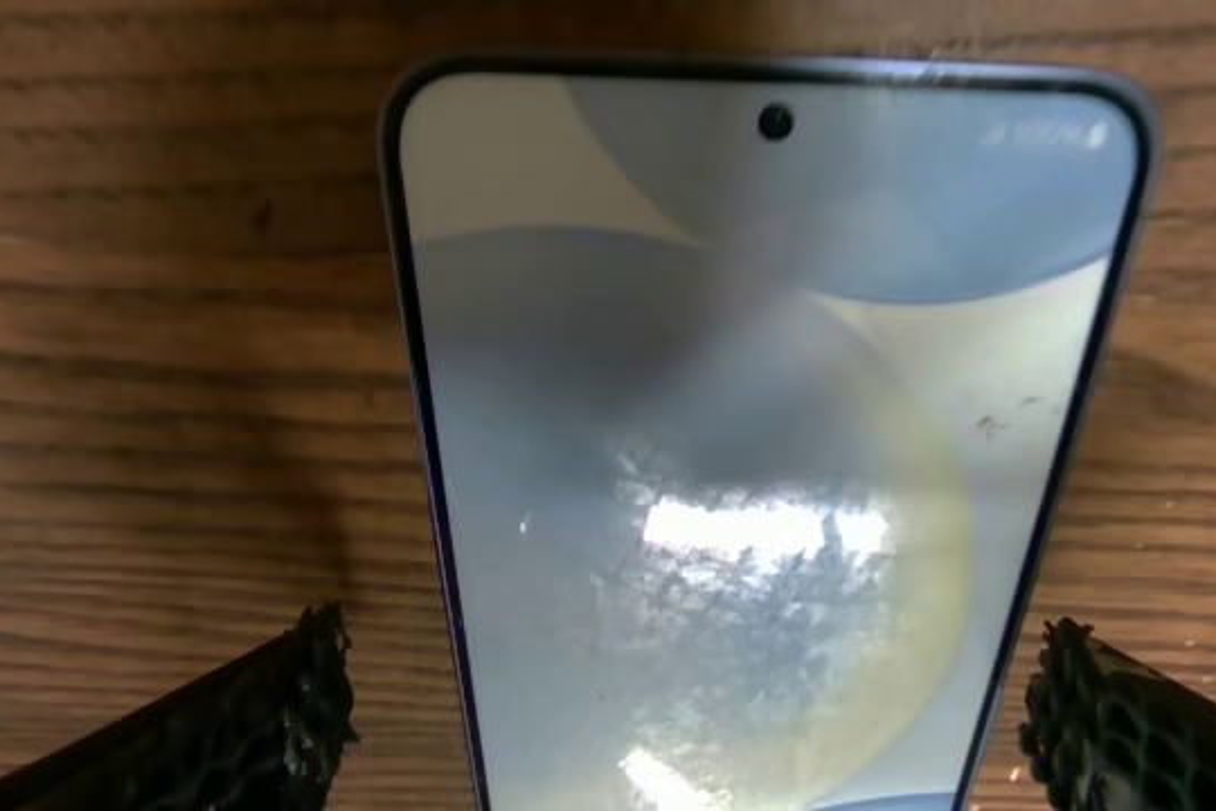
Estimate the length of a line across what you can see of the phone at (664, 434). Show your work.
True size ≈ 8.2 cm
Edge pixels: (422, 434), (1075, 434)
Size in the image = 1075 − 422 = 653 px
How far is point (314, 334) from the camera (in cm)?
8.5
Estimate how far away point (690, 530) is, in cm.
9.8
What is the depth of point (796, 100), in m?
0.07
